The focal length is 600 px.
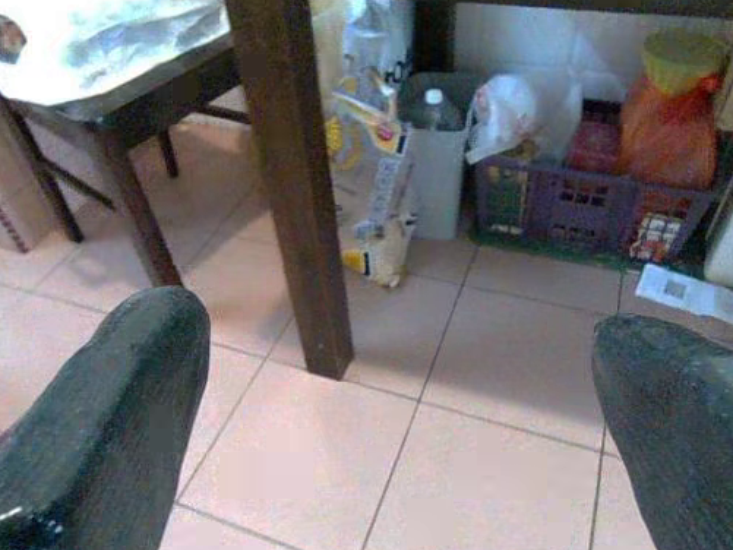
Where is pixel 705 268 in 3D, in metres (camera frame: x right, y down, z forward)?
(0.605, -0.012, 1.059)

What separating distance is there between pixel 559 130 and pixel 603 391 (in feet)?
3.63

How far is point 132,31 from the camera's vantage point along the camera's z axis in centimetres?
88.4

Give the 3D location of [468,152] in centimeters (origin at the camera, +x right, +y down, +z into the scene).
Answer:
(18.6, -22.1, 108.3)

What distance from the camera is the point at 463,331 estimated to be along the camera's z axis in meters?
1.04

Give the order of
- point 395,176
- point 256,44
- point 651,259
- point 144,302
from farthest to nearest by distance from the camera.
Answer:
point 651,259
point 395,176
point 256,44
point 144,302

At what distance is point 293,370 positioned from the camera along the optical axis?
1.00 meters

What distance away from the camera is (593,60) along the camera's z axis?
3.762 feet

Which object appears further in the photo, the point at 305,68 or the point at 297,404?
the point at 297,404

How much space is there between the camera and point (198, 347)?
0.09m

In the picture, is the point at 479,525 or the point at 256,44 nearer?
the point at 256,44

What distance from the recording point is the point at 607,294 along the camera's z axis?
3.560 feet

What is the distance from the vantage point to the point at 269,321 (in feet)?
3.55

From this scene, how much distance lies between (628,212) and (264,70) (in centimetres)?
73.2

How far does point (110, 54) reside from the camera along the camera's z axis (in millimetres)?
871

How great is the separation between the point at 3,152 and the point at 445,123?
32.65 inches

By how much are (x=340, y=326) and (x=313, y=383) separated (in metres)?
0.12

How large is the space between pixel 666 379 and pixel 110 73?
0.94 m

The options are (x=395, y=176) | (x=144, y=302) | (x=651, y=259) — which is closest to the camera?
(x=144, y=302)

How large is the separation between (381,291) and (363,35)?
452 millimetres

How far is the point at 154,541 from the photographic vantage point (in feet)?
0.26

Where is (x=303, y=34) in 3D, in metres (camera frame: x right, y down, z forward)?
(-0.063, -0.242, 0.605)

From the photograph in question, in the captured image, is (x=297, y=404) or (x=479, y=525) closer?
(x=479, y=525)
